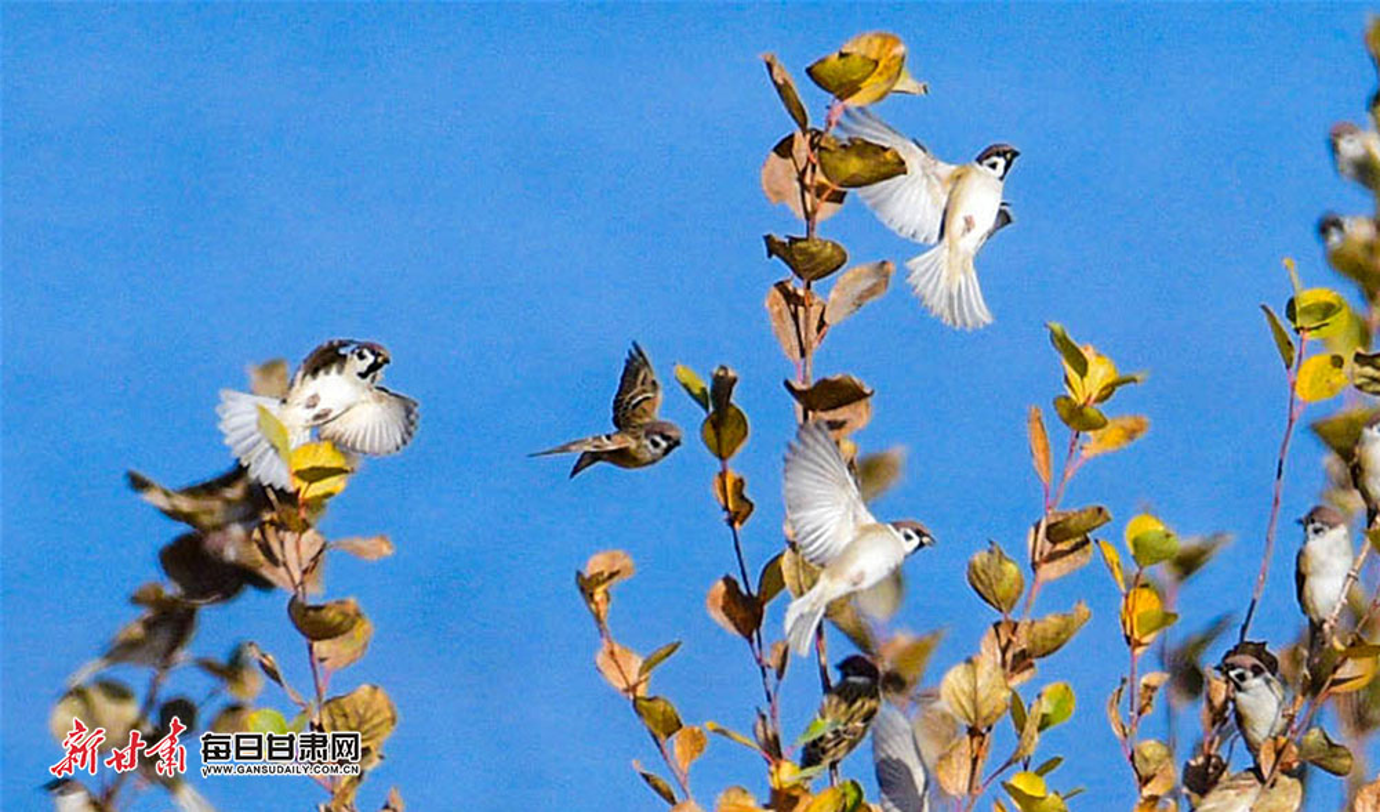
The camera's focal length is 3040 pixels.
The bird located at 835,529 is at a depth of 6.5 ft.
